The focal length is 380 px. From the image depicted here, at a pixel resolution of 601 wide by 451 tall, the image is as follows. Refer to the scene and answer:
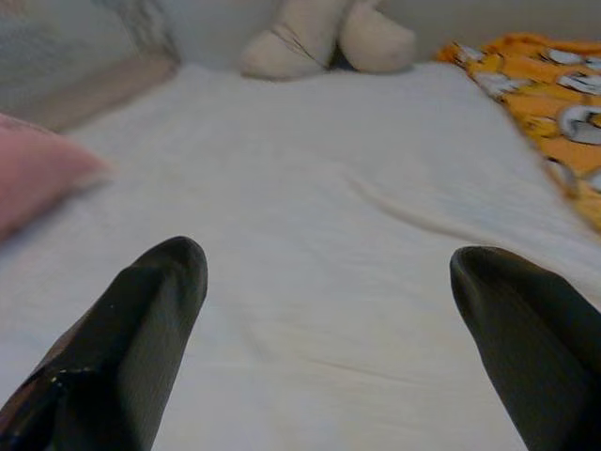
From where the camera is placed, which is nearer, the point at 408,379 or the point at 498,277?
the point at 498,277

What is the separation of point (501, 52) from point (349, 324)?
3.419ft

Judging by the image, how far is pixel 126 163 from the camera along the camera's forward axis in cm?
56.6

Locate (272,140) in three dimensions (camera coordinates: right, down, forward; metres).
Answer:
(-0.046, -0.137, 0.626)

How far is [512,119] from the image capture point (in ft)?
2.147

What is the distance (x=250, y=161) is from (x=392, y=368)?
374 millimetres

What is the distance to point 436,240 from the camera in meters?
0.386

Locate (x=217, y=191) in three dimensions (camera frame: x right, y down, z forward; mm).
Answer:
(-106, -41, 486)

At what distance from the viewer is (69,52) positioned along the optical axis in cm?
80.4

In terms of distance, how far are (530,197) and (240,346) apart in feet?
1.214

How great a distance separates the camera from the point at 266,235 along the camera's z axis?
401 millimetres

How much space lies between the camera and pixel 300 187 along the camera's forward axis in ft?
1.597

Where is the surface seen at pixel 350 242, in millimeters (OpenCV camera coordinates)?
(50, 19, 387)

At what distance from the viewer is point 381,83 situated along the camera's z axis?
0.881m

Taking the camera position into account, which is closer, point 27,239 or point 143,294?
point 143,294

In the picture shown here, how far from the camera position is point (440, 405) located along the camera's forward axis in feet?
0.801

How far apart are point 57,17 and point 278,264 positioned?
0.794m

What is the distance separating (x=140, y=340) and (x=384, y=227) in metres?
0.364

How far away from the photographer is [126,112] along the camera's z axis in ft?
2.654

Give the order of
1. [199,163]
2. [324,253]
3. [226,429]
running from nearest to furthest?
[226,429]
[324,253]
[199,163]

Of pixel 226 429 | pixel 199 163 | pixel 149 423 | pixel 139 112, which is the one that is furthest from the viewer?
pixel 139 112

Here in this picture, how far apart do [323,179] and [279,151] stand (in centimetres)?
11.4

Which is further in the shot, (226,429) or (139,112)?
(139,112)
